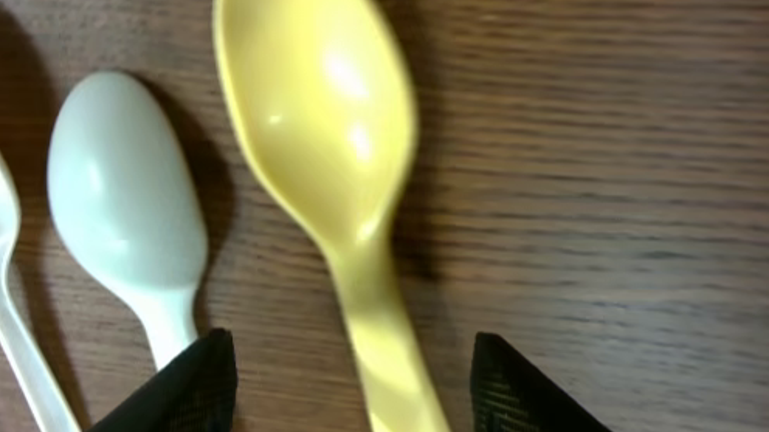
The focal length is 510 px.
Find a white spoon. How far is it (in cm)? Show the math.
Pixel: (124, 202)
Edge pixels: (64, 242), (196, 198)
Size in pixels = √((196 − 64)² + (242 − 198)²) = 139 px
Real size ≈ 3.0 cm
Distance = focal length × real size ÷ size in pixels = 510 × 3.0 ÷ 139 = 11.0 cm
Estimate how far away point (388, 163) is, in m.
0.092
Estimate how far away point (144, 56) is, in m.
0.100
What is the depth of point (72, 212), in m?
0.104
